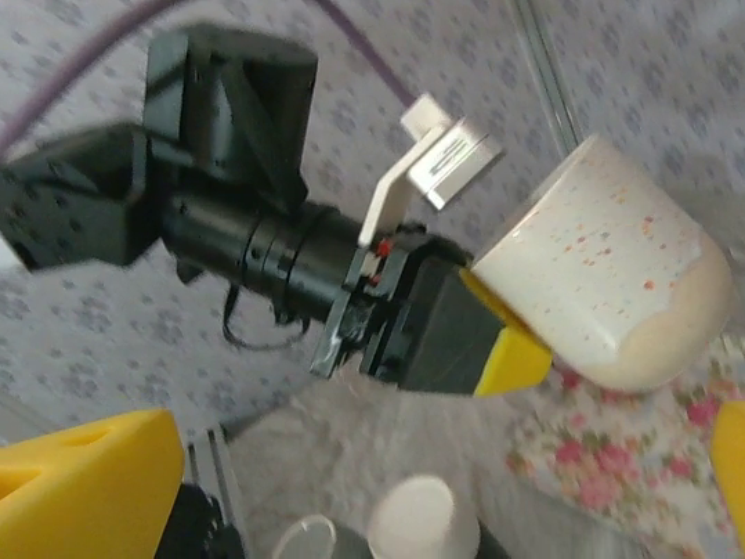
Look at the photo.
To point the jaws dead-on at the floral placemat at <625, 458>, how much should they move horizontally and vertically in the tool frame?
A. right: 15.5 centimeters; up: 29.6 centimeters B. right: 15.5 centimeters; down: 29.6 centimeters C. left: 15.5 centimeters; down: 29.6 centimeters D. left: 15.5 centimeters; up: 29.6 centimeters
-> B
How far ahead along the tool axis is the cream glazed ceramic mug at <619, 281> from the TCP?
A. 2.9 centimeters B. 11.7 centimeters C. 1.4 centimeters D. 5.8 centimeters
-> B
how much left or right till im lined up with the cream glazed ceramic mug at <619, 281>
A. left: 7.1 centimeters B. right: 7.1 centimeters
-> B
